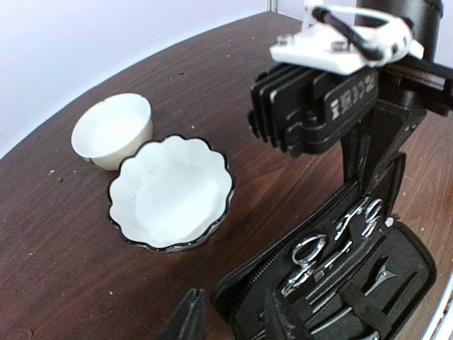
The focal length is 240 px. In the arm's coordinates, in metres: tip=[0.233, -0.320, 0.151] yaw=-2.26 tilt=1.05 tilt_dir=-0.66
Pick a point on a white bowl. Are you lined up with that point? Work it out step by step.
White bowl: at (172, 191)
Going straight down, the gripper lands at: (237, 307)
Gap right in the image ≈ -0.081 m
Gap up in the image ≈ 0.136 m
Image right, in the arm's axes = (cos(yaw), sin(yaw)) = (cos(-2.26), sin(-2.26)) = (-0.636, -0.772)
Image up, in the arm's axes = (-sin(yaw), cos(yaw)) = (0.772, -0.636)
Move = gap right · image right + gap up · image up = -0.081 · (-0.636, -0.772) + 0.136 · (0.772, -0.636) = (0.157, -0.024) m
New position = tip + move = (0.233, -0.320) + (0.157, -0.024) = (0.390, -0.344) m
Distance to move = √(0.157² + (-0.024)²) = 0.159 m
Lined up (within 0.02 m)? 0.159 ≥ 0.02, so no
